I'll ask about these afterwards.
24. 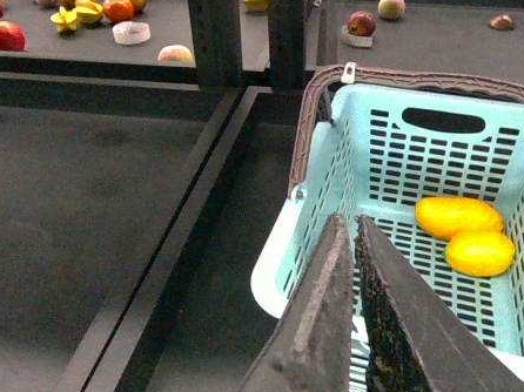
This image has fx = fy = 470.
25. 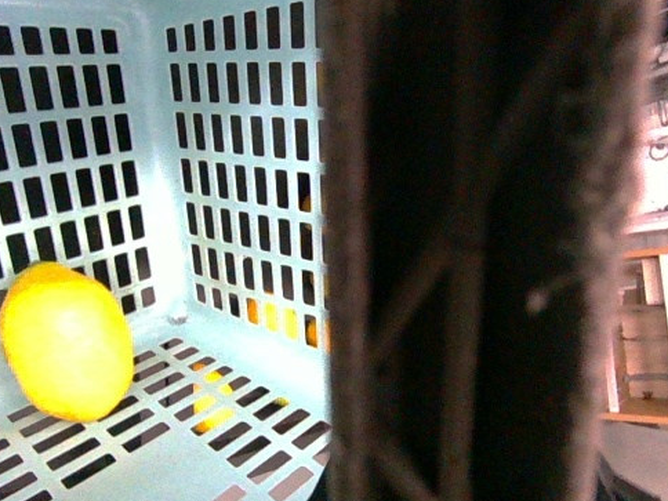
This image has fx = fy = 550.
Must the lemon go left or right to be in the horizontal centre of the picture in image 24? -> Left
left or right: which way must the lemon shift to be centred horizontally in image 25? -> Right
